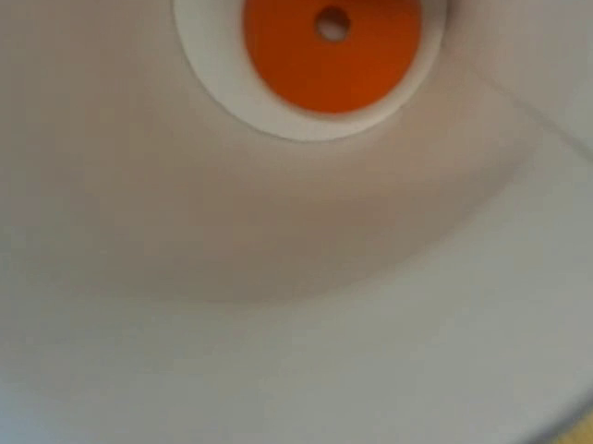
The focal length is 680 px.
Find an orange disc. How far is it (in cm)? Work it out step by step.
Location: (332, 69)
Edges: (243, 21), (420, 21)
Apparent size = 420 − 243 = 177 px
True size ≈ 3.8 cm
Distance from the camera = focal length × true size ÷ apparent size = 680 × 3.8 ÷ 177 = 14.6 cm
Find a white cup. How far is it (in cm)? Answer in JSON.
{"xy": [222, 353], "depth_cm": 8.3}
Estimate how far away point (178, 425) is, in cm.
7.2
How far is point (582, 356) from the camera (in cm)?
6.0
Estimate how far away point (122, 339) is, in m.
0.08
